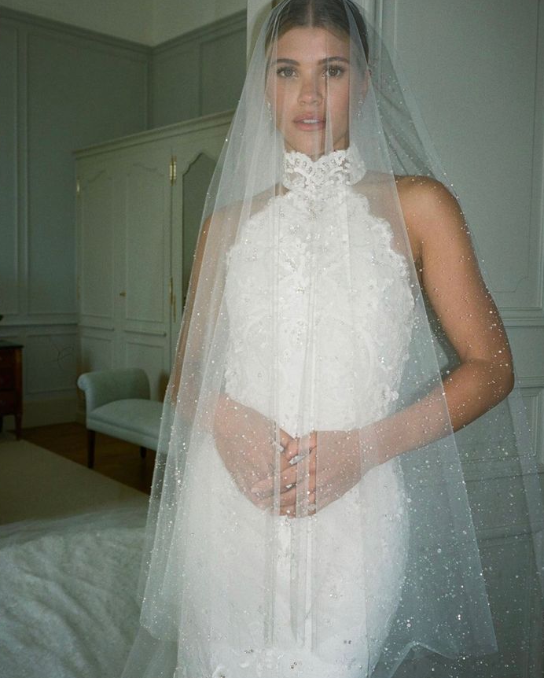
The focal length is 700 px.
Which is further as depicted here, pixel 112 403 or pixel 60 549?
pixel 112 403

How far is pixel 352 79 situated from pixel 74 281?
4.84 meters

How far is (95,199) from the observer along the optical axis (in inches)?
211

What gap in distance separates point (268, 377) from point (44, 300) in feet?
15.6

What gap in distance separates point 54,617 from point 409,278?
1039mm

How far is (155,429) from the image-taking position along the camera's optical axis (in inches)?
150

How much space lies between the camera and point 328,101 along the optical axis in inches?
40.2

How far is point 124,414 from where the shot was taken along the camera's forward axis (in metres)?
4.00

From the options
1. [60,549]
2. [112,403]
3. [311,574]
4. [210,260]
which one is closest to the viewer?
[311,574]

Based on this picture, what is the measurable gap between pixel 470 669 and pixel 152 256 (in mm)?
4129

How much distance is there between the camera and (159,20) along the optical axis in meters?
5.64

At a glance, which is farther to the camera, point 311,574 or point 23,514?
point 23,514

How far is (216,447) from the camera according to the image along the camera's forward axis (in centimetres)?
106

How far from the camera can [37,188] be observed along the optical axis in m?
5.34

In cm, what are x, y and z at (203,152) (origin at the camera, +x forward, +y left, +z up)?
(438, 43, 116)

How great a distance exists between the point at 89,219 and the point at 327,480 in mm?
4890

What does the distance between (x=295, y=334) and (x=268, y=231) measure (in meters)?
0.17

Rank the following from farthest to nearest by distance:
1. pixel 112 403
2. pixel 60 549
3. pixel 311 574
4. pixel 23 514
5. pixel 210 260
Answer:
pixel 112 403 → pixel 23 514 → pixel 60 549 → pixel 210 260 → pixel 311 574

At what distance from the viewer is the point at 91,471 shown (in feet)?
13.4

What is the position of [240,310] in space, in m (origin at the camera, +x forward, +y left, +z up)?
(1.06, 0.05, 0.04)

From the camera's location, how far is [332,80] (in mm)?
1030

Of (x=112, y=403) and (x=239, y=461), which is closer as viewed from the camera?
(x=239, y=461)

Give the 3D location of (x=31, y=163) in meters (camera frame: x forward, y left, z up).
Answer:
(5.29, 1.81, 1.32)
